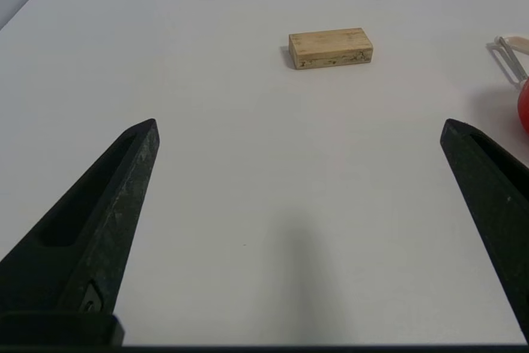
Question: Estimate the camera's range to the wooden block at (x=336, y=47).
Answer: Estimated at 292 millimeters.

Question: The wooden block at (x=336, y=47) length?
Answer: I'd guess 62 millimeters.

